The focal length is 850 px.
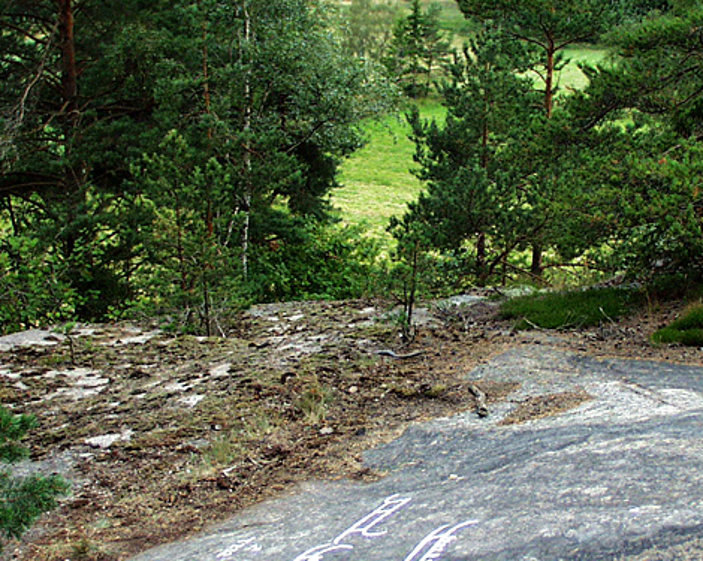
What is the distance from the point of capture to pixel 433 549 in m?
3.96

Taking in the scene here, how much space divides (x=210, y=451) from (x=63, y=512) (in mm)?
1220

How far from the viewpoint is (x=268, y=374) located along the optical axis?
8.93 metres

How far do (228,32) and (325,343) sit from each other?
11638 millimetres

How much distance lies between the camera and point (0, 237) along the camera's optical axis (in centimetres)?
1847

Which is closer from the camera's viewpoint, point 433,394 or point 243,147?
point 433,394

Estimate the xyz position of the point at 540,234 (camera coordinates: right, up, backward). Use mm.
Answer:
(3590, 880, -15910)

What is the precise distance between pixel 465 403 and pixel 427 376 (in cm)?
114

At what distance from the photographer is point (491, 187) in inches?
618

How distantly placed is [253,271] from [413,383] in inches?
570

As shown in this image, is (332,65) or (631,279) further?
(332,65)

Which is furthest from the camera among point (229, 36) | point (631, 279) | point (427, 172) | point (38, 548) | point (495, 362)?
point (229, 36)

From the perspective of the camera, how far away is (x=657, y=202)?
9117 millimetres

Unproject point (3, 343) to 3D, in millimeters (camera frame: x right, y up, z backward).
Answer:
(-4279, -773, -10919)

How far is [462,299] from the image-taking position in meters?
13.1

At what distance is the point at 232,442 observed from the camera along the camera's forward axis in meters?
6.90

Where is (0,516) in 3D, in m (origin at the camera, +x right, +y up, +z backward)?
(-1.36, -0.92, -3.46)

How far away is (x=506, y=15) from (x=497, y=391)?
22.5ft

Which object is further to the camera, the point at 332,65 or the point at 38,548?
the point at 332,65

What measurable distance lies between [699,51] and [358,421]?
26.8 ft

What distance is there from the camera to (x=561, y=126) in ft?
38.2

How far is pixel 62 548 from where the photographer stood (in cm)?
520

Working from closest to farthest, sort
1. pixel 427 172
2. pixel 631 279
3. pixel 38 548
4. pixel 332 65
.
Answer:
pixel 38 548
pixel 631 279
pixel 427 172
pixel 332 65
